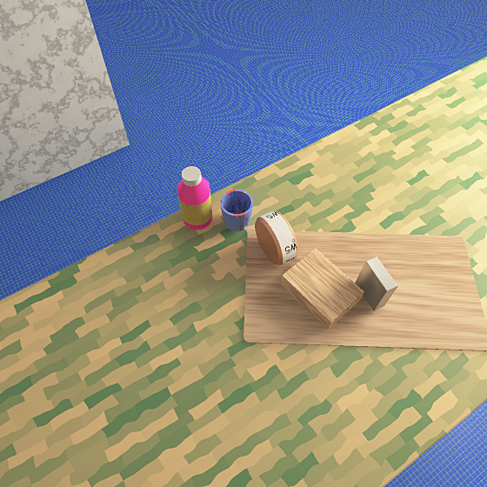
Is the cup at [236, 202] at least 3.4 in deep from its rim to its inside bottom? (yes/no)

no

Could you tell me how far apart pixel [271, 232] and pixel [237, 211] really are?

roughly 5.4 in

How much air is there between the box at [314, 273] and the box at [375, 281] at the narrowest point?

roughly 0.4 in

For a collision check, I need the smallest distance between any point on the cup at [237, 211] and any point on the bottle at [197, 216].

roughly 0.7 in

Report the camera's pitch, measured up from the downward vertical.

roughly 32 degrees

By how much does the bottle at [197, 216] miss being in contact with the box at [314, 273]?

roughly 6.6 in

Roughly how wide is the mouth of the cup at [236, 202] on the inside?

roughly 1.9 in

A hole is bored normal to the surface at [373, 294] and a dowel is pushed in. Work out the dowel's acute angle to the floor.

roughly 0 degrees

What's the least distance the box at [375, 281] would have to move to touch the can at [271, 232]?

roughly 4.0 in

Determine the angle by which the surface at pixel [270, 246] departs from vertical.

roughly 0 degrees

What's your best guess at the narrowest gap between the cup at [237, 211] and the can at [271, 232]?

roughly 0.7 in

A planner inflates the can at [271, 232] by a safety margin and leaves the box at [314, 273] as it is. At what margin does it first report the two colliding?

roughly 0.3 in

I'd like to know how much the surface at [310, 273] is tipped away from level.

roughly 0 degrees

